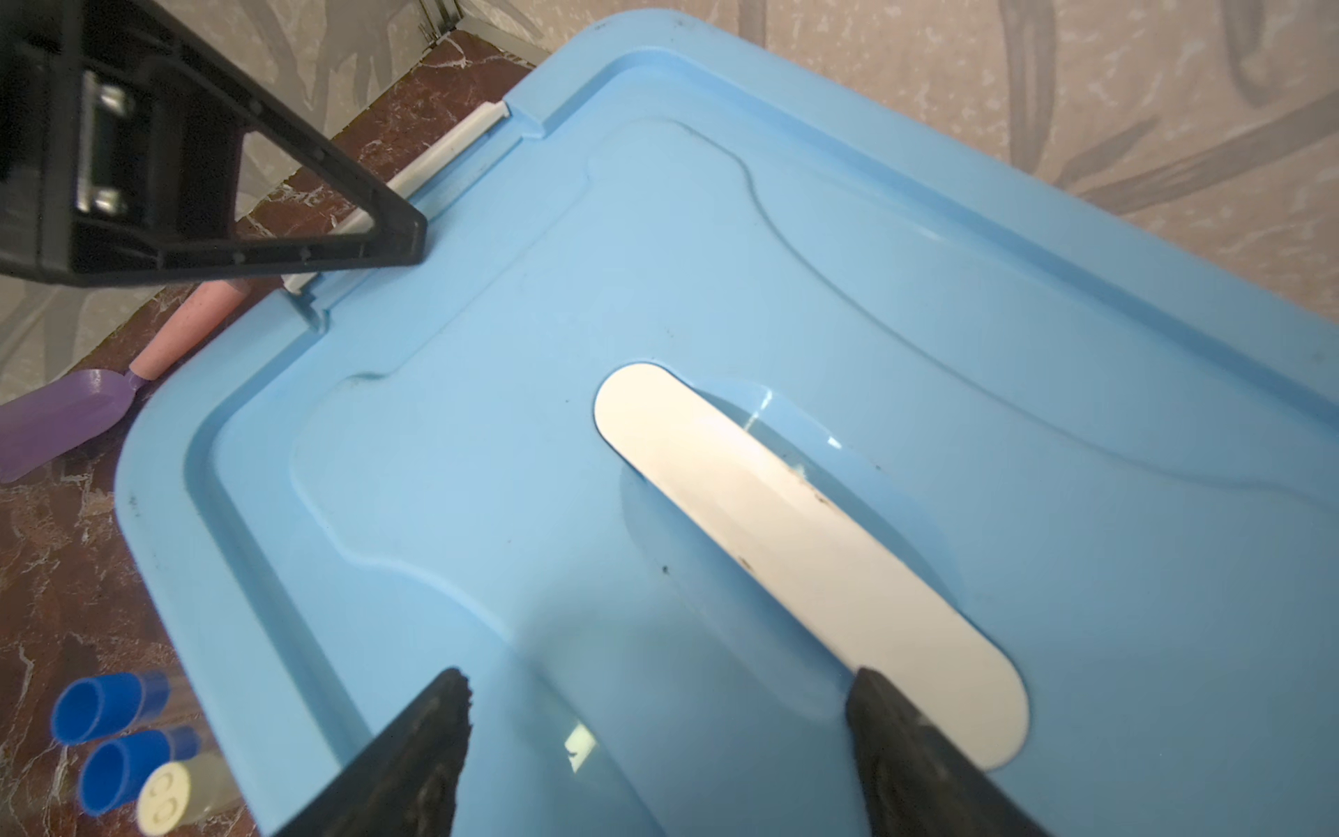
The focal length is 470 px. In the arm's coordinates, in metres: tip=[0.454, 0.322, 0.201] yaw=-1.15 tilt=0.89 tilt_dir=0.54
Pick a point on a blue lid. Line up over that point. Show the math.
Blue lid: pixel (1053, 402)
Spot straight below the gripper: (652, 687)
Gap right in the picture ~ 0.097 m
Gap up in the picture ~ 0.056 m
Picture right, in the arm's axes = (cos(yaw), sin(yaw)) = (cos(-1.15), sin(-1.15)) = (0.408, -0.913)
Picture up, in the arm's axes = (-sin(yaw), cos(yaw)) = (0.913, 0.408)
Move = gap right * picture right + gap up * picture up = 0.097 * (0.408, -0.913) + 0.056 * (0.913, 0.408) = (0.091, -0.066) m
Goal = tip + move = (0.454, 0.322) + (0.091, -0.066) = (0.545, 0.256) m
Length of the move = sqrt(0.091**2 + (-0.066)**2) = 0.112 m
Lined up already (within 0.02 m)? 0.112 >= 0.02, so no
